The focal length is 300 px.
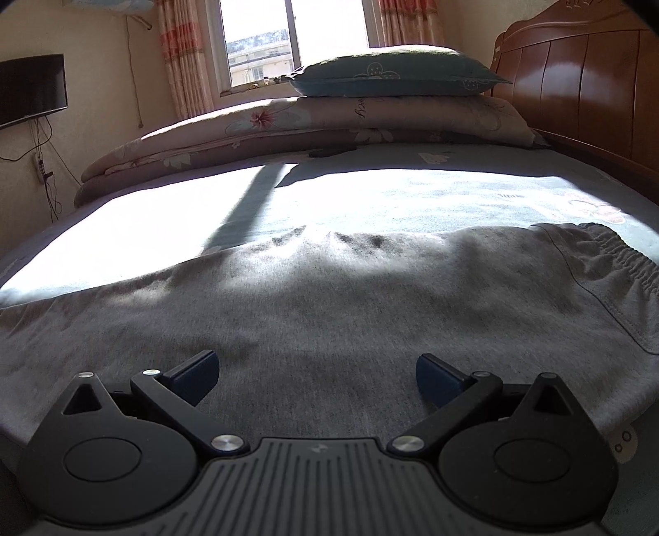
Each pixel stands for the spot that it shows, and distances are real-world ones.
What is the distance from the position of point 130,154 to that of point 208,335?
125.7cm

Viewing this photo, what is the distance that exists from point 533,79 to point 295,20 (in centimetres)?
207.3

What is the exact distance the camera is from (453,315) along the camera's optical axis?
18.3cm

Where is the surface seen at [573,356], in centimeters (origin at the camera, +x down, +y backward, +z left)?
(4.1, -12.5, -14.4)

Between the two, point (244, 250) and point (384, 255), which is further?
point (244, 250)

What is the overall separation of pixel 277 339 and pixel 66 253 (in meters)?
0.574

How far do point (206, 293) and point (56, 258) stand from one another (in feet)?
1.632

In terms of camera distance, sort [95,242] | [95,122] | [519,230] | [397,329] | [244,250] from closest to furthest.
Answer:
[397,329] → [519,230] → [244,250] → [95,242] → [95,122]

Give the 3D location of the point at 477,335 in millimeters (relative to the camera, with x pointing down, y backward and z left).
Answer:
(31, -166, -95)

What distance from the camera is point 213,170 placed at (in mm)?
897

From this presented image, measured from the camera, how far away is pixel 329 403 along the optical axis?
14.6 cm

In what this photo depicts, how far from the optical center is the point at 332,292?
0.225 m

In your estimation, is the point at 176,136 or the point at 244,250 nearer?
the point at 244,250

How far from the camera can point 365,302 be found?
0.211 m

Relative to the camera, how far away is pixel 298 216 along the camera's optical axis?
40.4 cm

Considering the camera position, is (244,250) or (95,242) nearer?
(244,250)

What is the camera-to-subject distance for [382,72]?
2.490 feet

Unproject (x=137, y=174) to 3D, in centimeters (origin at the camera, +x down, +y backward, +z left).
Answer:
(-44.7, -104.4, 74.4)

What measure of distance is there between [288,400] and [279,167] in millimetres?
652

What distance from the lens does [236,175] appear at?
0.712 m

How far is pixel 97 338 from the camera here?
0.220 m

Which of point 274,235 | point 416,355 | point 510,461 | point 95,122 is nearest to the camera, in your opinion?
point 510,461

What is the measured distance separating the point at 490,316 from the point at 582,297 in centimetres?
8.1
